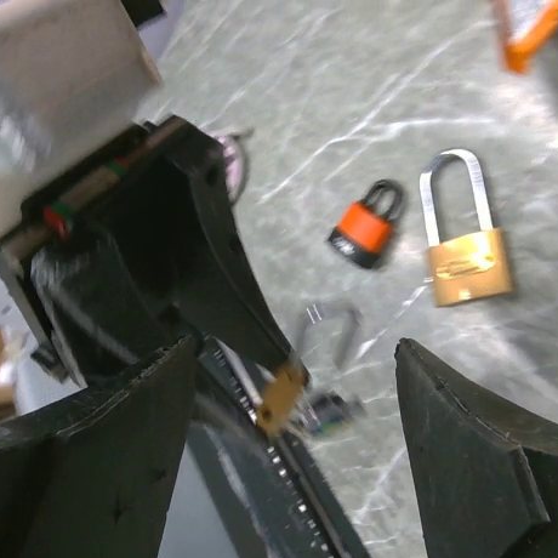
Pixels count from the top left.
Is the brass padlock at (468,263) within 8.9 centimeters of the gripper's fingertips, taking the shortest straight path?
no
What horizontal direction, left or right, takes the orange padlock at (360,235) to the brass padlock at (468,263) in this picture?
right
